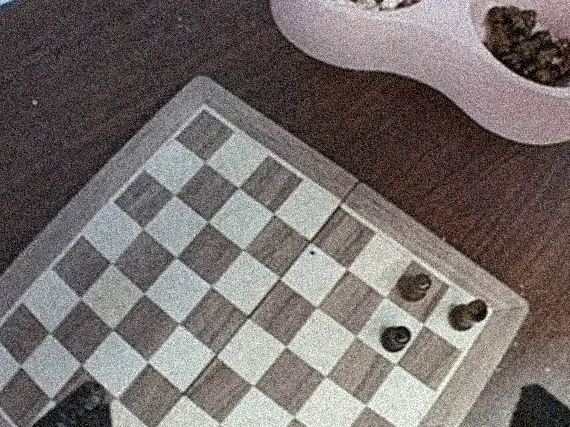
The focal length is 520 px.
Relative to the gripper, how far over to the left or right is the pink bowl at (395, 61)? 65 mm to the right
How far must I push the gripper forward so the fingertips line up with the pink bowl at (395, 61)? about 339 mm
